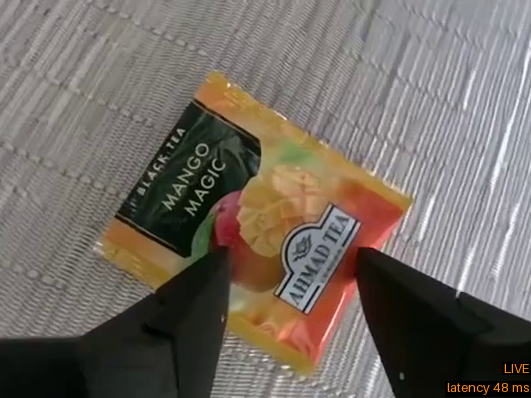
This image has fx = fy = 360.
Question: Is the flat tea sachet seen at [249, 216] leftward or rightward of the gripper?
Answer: Left

